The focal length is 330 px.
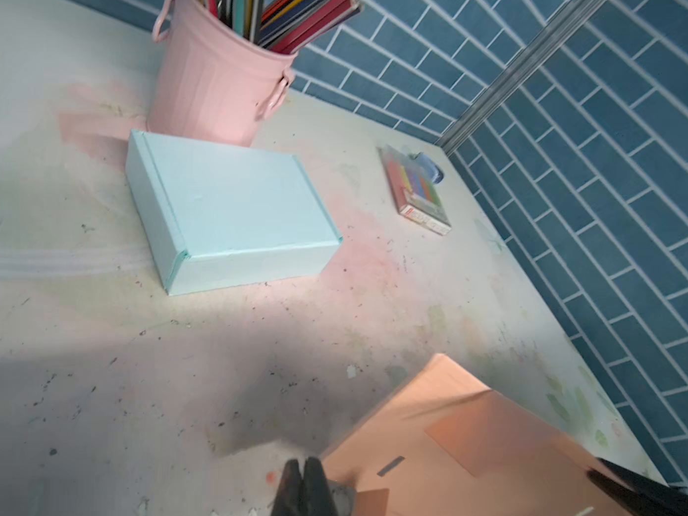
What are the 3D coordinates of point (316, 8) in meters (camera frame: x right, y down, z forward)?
(-0.021, -0.160, 0.242)

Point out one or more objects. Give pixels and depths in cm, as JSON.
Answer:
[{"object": "blue box", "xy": [229, 203], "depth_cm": 24.4}]

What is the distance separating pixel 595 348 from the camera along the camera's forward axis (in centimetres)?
69.7

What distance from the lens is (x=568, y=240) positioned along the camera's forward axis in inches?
28.87

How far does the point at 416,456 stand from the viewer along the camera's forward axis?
0.20 meters

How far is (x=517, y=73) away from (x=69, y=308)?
35.20 inches

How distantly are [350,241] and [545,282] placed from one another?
0.55m

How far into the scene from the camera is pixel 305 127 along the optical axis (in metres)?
0.48

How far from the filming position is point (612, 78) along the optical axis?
2.285ft

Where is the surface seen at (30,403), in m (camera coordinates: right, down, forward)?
(-0.157, 0.068, 0.143)

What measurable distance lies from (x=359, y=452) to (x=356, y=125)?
519 mm

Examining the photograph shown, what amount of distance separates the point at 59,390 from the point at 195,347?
7.6cm

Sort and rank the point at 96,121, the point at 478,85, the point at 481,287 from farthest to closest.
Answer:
the point at 478,85 → the point at 481,287 → the point at 96,121

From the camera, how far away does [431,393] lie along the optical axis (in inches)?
6.81

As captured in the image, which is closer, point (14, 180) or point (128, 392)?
point (128, 392)

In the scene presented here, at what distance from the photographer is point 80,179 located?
0.23 m

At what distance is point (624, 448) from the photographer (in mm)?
556

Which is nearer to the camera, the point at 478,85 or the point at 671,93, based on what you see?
the point at 671,93
